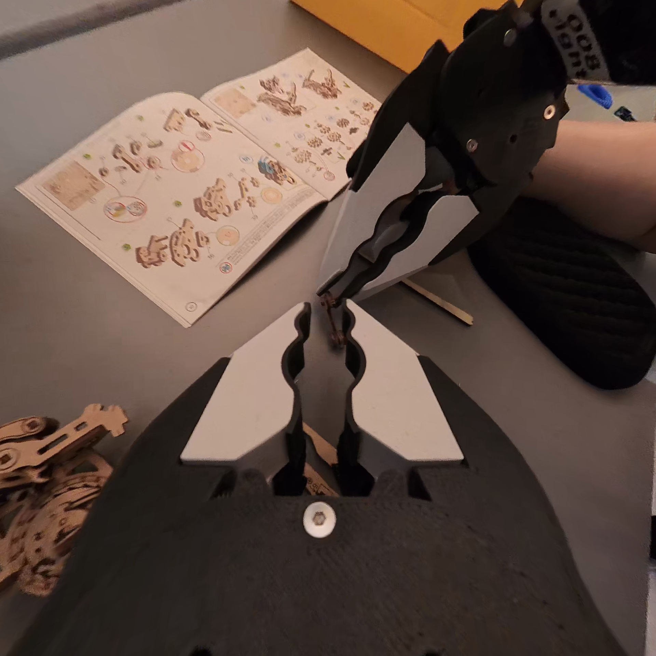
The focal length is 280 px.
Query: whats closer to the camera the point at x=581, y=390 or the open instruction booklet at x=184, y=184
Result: open instruction booklet at x=184, y=184
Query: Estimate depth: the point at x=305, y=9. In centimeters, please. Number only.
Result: 32.1
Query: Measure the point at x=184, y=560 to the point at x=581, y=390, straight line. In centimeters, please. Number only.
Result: 29.1
